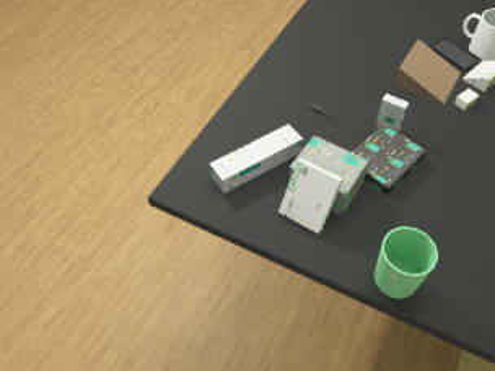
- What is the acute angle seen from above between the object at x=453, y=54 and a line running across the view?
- 55 degrees.
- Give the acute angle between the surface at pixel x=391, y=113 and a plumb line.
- 1 degree.
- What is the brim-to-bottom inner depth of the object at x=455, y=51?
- 0.8 centimeters.
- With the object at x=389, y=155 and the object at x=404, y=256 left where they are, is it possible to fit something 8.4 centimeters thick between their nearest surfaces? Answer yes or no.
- Yes.
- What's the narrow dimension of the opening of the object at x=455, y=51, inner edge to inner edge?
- 6.2 centimeters.
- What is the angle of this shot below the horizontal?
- 54 degrees.
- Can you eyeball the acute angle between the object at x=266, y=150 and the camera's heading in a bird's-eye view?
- 60 degrees.
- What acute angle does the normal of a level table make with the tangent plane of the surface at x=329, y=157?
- 90 degrees.
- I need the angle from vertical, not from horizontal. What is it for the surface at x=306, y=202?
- 35 degrees.
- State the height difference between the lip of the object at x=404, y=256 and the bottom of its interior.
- 10.1 centimeters.
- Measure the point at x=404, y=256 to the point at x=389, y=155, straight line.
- 23.7 centimeters.
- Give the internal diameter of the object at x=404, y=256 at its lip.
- 8.5 centimeters.
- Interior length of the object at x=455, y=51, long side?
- 11.5 centimeters.
